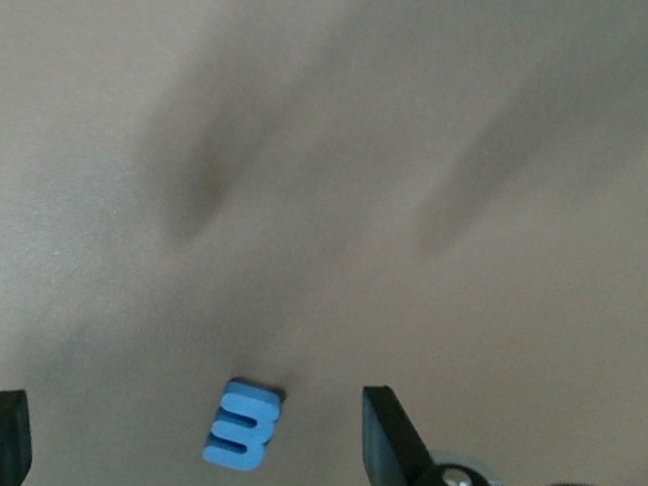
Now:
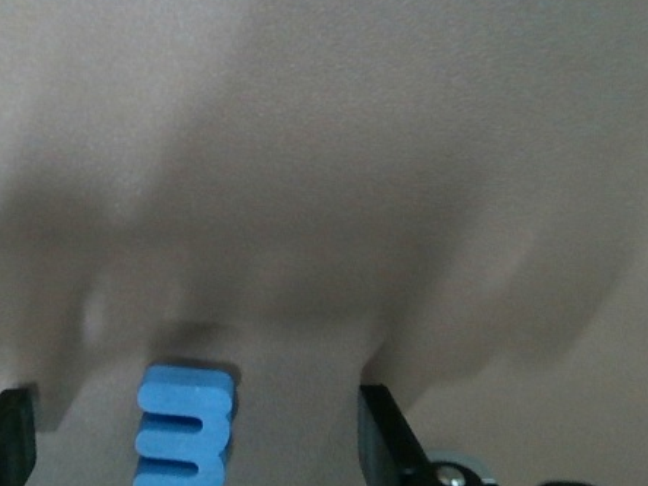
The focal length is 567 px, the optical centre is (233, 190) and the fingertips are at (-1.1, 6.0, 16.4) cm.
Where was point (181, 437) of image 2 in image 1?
[241, 429]
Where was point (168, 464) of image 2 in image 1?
[229, 444]
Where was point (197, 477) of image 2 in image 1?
[246, 455]
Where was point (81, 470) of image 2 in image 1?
[169, 437]
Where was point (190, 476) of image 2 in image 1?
[241, 453]
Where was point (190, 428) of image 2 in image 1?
[248, 424]
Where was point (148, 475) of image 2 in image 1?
[215, 447]
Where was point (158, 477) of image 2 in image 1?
[221, 450]
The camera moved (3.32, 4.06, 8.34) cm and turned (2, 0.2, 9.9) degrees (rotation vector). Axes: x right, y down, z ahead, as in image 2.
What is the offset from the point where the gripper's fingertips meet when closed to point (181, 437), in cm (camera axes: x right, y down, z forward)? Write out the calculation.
Match in image 1: (241, 429)
Lens distortion: small
Without the rotation = (241, 429) rotated by (-2, -0.2, -9.9) degrees = (282, 448)
Disparity in x = 282 - 181 = 101 px
Pixels from centre = 282 - 233 = 49 px
Depth = (focal length * move right - pixels from centre * move ahead) / disparity = (567 * 3.32 - 49 * 8.34) / 101 = (1882.44 - 408.66) / 101 = 1473.78 / 101 = 14.6 cm
Right of the camera = (x - centre x) * depth / focal length = (181 - 233) * 14.6 / 567 = -1.3 cm
Down from the camera = (y - centre y) * depth / focal length = (437 - 190) * 14.6 / 567 = 6.4 cm
From the fingertips = (right, down, depth) - fingertips = (-1.3, 6.4, 14.6) - (-1.1, 6.0, 16.4) = (-0.2, 0.4, -1.8) cm
Between the fingers? yes
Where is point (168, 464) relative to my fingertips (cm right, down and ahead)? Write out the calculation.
Match in image 1: (229, 444)
Lens distortion: small
Without the rotation = (229, 444) rotated by (-2, -0.2, -9.9) degrees = (273, 465)
Disparity in x = 273 - 168 = 105 px
Pixels from centre = 273 - 233 = 40 px
Depth = (focal length * move right - pixels from centre * move ahead) / disparity = (567 * 3.32 - 40 * 8.34) / 105 = (1882.44 - 333.6) / 105 = 1548.84 / 105 = 14.8 cm
Right of the camera = (x - centre x) * depth / focal length = (168 - 233) * 14.8 / 567 = -1.7 cm
Down from the camera = (y - centre y) * depth / focal length = (464 - 190) * 14.8 / 567 = 7.2 cm
From the fingertips = (right, down, depth) - fingertips = (-1.7, 7.2, 14.8) - (-1.1, 6.0, 16.4) = (-0.6, 1.2, -1.6) cm
Between the fingers? maybe
